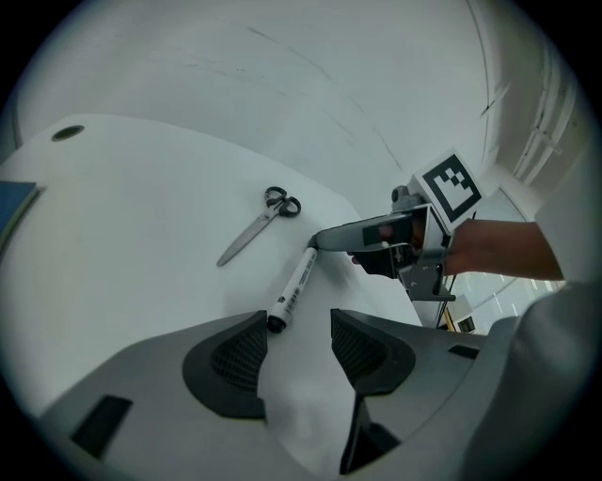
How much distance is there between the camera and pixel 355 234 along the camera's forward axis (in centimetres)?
14.4

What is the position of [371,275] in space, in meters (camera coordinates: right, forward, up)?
(0.145, 0.271, -0.073)

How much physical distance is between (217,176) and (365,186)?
2.603ft

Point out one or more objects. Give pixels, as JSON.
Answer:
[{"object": "white marker", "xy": [293, 286]}]

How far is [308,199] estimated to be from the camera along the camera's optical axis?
0.314 metres

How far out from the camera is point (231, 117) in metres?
0.344

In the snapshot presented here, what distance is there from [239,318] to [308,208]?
0.799 feet

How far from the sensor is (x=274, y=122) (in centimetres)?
39.8

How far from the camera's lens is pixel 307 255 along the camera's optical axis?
0.171 metres

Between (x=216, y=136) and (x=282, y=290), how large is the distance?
531mm

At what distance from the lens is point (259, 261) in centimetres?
14.1

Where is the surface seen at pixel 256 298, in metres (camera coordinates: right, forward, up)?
(-0.039, 0.116, -0.051)

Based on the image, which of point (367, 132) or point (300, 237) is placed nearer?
point (300, 237)

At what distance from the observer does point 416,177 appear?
100 millimetres

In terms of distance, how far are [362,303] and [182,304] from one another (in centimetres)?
22.3

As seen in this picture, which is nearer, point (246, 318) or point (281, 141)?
point (246, 318)

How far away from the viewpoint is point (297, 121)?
0.416m

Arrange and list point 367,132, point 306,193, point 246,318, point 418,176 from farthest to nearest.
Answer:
1. point 367,132
2. point 306,193
3. point 418,176
4. point 246,318
